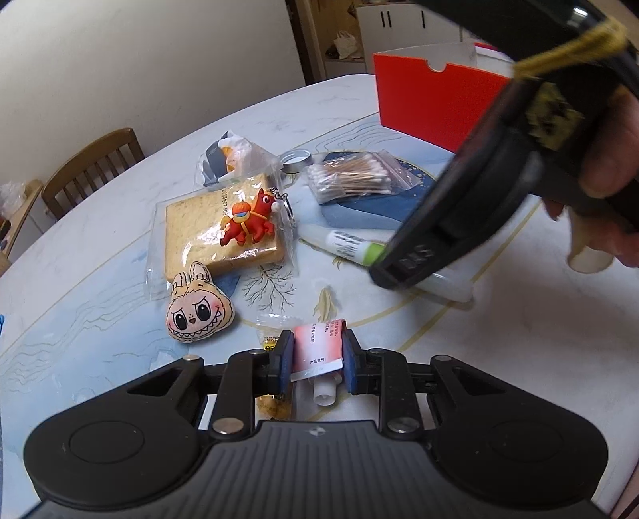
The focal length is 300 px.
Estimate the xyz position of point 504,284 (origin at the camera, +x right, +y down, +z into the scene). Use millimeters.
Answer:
(134, 13, 183)

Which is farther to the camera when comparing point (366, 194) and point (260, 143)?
point (260, 143)

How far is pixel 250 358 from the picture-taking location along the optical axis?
0.326ft

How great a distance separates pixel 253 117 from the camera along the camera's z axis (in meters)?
0.516

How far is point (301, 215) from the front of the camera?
10.87 inches

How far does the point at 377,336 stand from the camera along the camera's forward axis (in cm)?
18.0

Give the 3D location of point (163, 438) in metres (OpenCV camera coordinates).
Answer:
(-0.033, 0.037, 0.051)

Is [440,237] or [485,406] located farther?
[440,237]

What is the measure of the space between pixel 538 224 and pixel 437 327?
0.487ft

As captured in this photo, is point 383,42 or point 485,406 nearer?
point 485,406

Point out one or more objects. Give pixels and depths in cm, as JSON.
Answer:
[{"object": "pink tube", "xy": [317, 347], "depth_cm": 14.5}]

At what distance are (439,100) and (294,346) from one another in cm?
30.0

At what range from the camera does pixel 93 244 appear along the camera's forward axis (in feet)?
1.111

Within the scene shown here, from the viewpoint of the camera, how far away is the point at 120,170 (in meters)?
0.942

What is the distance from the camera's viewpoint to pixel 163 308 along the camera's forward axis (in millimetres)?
231

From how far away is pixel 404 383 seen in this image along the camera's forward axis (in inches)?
3.11

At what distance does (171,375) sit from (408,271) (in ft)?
0.287

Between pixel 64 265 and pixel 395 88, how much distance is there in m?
0.523
